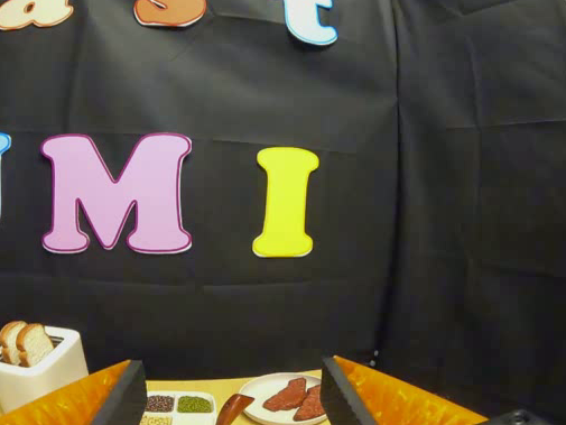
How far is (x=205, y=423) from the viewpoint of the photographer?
54.3 centimetres

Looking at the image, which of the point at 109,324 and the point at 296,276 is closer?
the point at 109,324

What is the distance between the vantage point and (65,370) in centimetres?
50.9

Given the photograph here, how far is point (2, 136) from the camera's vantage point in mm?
645

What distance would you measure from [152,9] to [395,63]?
801 mm

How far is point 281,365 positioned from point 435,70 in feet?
3.53

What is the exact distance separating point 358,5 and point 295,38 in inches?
14.15

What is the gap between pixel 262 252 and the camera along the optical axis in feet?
2.94

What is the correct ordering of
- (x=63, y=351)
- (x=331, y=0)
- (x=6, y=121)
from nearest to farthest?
1. (x=63, y=351)
2. (x=6, y=121)
3. (x=331, y=0)

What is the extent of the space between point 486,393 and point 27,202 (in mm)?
1258

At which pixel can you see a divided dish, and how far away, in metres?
[177, 413], 0.567 metres

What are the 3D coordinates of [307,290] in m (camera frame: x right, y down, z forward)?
(0.071, 0.240, 0.950)

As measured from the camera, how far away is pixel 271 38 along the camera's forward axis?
915 millimetres

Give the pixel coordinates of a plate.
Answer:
(260,415)

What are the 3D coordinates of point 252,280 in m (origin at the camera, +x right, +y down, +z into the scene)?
(-0.073, 0.196, 0.888)

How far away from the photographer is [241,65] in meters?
0.88

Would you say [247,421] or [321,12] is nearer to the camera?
[247,421]

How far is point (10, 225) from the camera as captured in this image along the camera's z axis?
664 mm

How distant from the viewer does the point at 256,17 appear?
898mm
